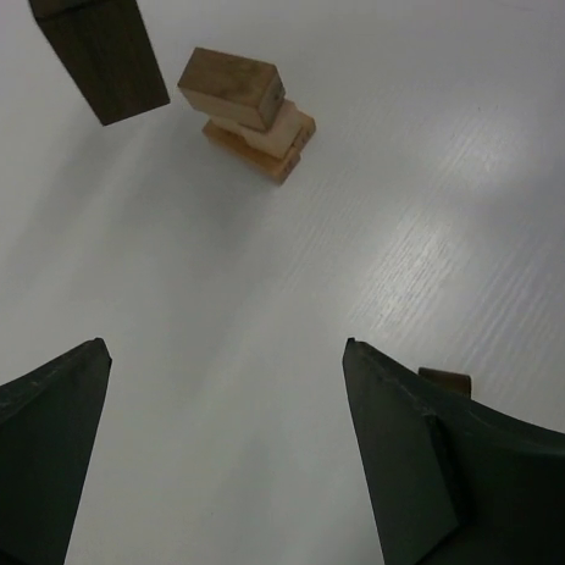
When the tan block @ column 236, row 88 and the dark brown block @ column 98, row 37 are slid together sideways, which edge of the tan block @ column 236, row 88 makes contact, left or right?
left

Suppose someone stood far beyond both objects, looking straight back toward the camera. Which would be nearer to them, the tan block @ column 236, row 88 or the dark brown block @ column 98, row 37?
the tan block

Using a depth slice that isolates whichever of the tan block @ column 236, row 88 and the dark brown block @ column 98, row 37 is nearer, would the slice exclude the dark brown block @ column 98, row 37?
no

Once the photo is flipped top to bottom, which side of the frame holds the dark brown block @ column 98, row 37, right or left?
left

